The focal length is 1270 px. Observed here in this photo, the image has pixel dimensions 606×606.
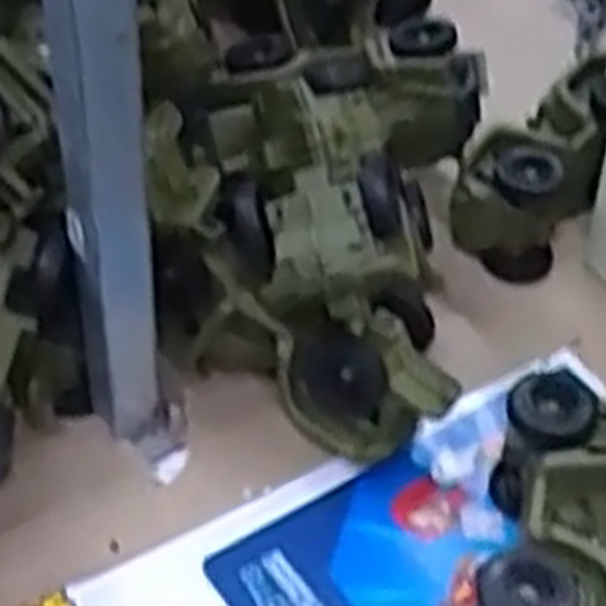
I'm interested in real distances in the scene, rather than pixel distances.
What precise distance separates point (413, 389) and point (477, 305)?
0.149m

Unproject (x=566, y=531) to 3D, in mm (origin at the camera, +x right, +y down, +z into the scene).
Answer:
(123, 107, 598)

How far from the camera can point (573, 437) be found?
2.108ft

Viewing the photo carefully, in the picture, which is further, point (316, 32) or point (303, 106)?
point (316, 32)

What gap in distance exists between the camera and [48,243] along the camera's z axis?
2.106 ft

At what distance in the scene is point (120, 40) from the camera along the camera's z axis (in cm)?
54.0

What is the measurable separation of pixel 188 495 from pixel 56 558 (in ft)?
0.263

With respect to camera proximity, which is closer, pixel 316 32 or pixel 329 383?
pixel 329 383

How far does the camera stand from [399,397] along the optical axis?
0.676m

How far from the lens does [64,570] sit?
2.150 feet

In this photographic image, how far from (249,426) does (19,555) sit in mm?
153

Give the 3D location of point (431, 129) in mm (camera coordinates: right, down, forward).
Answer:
(82, -111, 820)

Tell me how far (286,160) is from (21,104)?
0.156 metres

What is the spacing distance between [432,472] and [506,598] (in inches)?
6.15

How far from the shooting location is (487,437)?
0.734 metres

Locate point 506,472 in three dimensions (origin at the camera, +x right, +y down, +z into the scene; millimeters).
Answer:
(111, 93, 702)

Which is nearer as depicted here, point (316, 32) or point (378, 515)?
point (378, 515)

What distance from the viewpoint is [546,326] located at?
79.0 centimetres

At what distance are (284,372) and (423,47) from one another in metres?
0.261

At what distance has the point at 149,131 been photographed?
0.666 meters

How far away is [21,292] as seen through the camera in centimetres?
63.4
